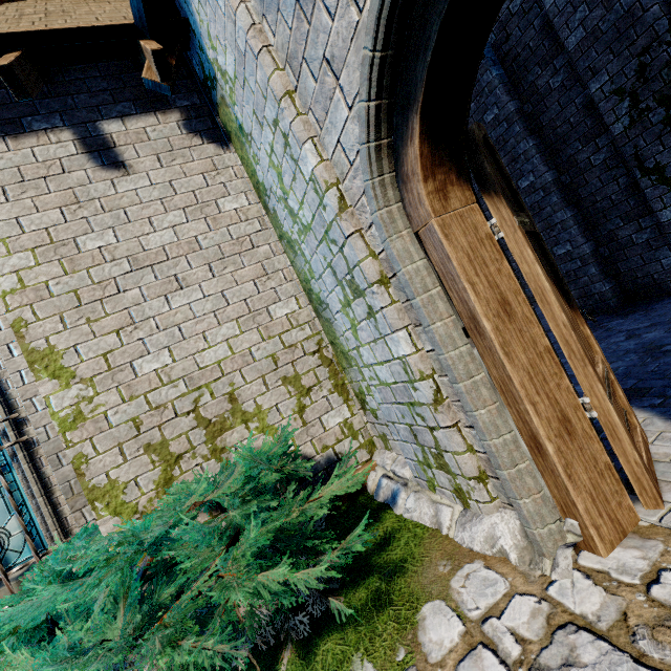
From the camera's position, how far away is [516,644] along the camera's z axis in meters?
1.59

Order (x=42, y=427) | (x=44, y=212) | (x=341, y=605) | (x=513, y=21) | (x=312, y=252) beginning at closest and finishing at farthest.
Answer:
(x=341, y=605) < (x=312, y=252) < (x=44, y=212) < (x=42, y=427) < (x=513, y=21)

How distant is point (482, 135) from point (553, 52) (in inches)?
210

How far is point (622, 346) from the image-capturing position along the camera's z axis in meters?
4.39

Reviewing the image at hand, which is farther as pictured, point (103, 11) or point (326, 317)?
point (103, 11)

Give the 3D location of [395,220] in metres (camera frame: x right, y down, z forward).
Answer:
(0.35, -0.66, 1.93)

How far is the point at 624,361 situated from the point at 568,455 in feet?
9.83

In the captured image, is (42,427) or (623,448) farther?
(42,427)

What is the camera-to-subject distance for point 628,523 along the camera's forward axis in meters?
1.88

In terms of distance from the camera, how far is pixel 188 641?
1.65 meters

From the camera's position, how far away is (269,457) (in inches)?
126

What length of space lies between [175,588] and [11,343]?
17.6 ft

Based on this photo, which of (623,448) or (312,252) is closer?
(623,448)

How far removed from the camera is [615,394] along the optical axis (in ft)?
7.98

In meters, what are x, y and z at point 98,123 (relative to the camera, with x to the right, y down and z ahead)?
(-2.84, -2.54, 4.01)

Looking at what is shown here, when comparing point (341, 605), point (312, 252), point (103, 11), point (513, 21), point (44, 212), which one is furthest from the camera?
point (513, 21)

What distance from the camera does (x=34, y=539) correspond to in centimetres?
548

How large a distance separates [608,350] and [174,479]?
558cm

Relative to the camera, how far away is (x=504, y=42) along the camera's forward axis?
613 centimetres

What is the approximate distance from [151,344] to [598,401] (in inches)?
157

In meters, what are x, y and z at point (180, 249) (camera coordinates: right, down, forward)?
(-1.85, -1.04, 4.02)

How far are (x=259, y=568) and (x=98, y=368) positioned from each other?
277 cm

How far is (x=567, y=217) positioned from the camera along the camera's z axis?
616 centimetres
